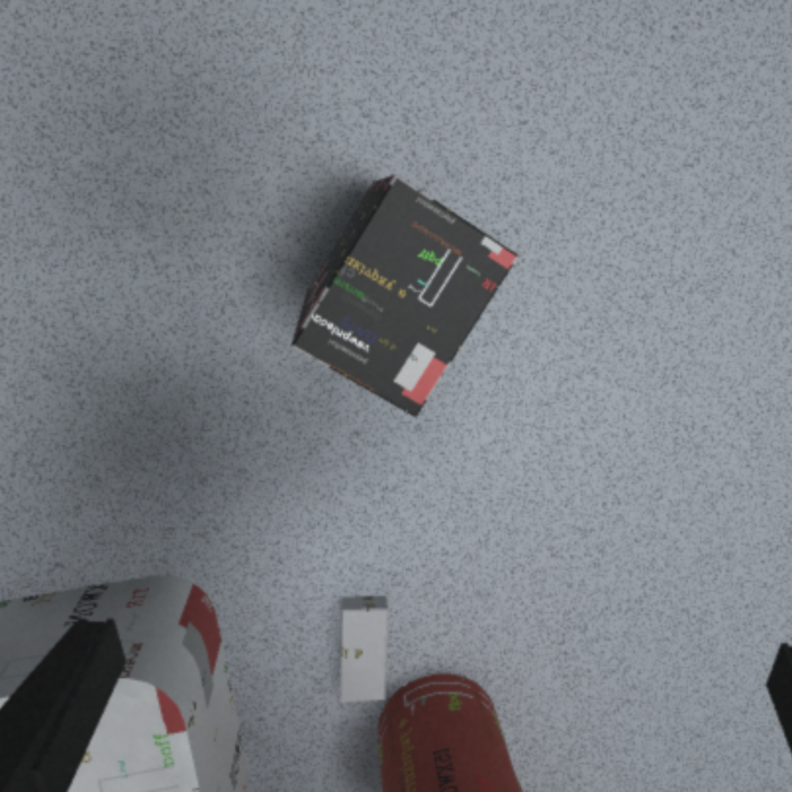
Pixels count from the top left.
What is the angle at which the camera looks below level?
75 deg
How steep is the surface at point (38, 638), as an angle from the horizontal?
90 deg
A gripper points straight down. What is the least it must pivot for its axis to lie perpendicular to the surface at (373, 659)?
0 deg
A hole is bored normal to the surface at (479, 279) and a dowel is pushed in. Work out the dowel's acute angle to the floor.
90 deg
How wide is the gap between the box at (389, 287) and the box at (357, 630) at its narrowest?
5.4in
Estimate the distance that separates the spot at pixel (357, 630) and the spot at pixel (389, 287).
9.0in
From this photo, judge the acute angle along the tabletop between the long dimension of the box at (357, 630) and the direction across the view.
88 deg
